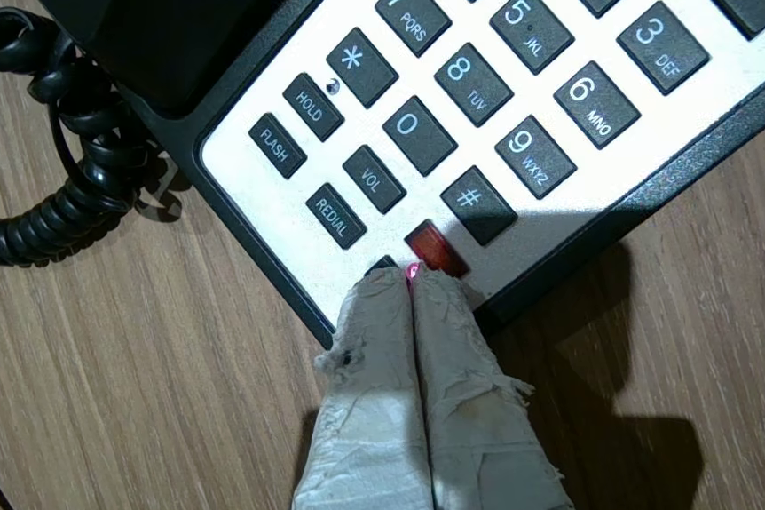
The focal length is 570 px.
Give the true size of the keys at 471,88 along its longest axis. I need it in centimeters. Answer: It comes to about 1.5 centimeters.
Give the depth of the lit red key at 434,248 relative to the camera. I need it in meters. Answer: It's about 0.129 meters away.
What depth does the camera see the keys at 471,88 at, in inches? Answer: Roughly 4.7 inches from the viewpoint.
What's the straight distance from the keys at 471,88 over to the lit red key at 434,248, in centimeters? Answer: It's about 3.4 centimeters.
